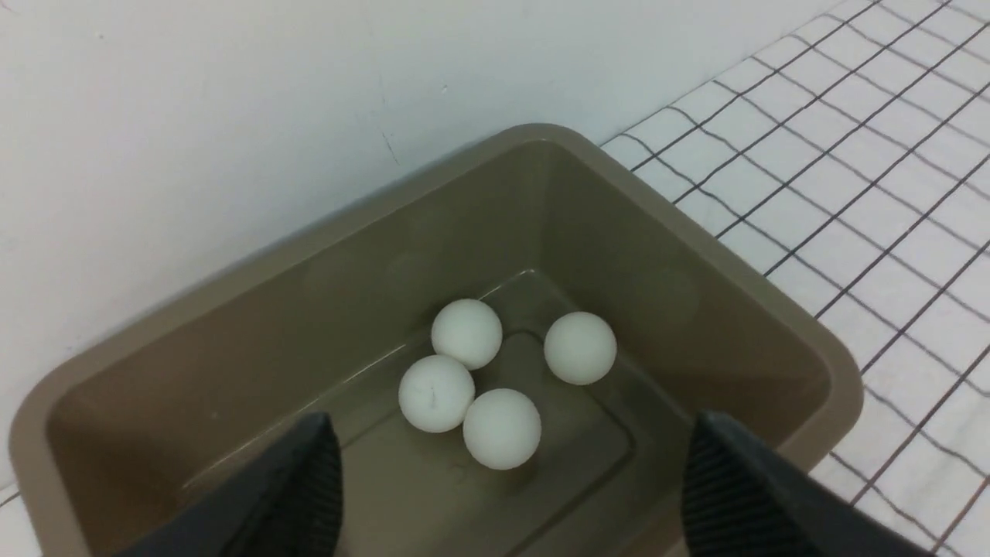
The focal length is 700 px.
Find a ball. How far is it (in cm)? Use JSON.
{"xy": [438, 384], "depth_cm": 36.0}
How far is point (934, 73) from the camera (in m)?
0.64
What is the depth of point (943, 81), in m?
0.64
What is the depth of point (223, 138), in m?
0.32
